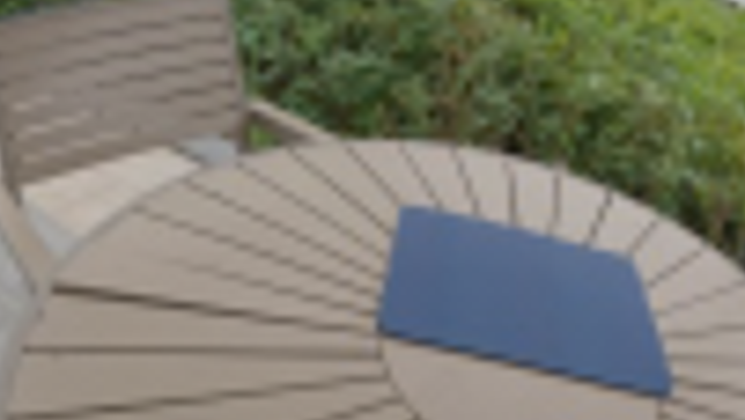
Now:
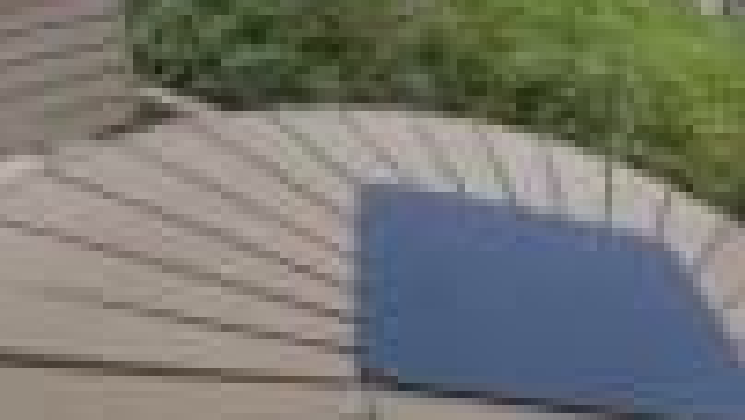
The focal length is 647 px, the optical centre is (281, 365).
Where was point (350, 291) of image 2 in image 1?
[379, 278]
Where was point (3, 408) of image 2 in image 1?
[163, 331]
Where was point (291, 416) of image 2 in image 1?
[331, 348]
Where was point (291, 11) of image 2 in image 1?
[386, 20]
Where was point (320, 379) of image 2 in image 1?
[352, 329]
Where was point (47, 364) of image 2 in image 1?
[189, 309]
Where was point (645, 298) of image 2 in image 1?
[594, 298]
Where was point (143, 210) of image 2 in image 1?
[251, 215]
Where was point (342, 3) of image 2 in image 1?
[433, 19]
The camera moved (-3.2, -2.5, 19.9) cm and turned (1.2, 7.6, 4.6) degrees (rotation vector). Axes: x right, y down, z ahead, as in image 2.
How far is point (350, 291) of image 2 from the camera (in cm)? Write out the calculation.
Match in image 1: (379, 278)
Lens distortion: small
With the camera's turn undone = (379, 278) rotated by (-1.2, -7.6, -4.6) degrees = (286, 289)
Shift in x = 286 - 350 = -64 px
Pixels from centre = 286 - 281 = 5 px
Depth = (focal length · move right - pixels from centre · move ahead) / shift = (647 · (-3.2) - 5 · 19.9) / (-64) = (-2070.4 - 99.5) / (-64) = -2169.9 / (-64) = 33.9 cm
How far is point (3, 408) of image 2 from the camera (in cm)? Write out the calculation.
Match in image 1: (163, 331)
Lens distortion: too large to triangulate
Depth by eye ≈ 26.1 cm
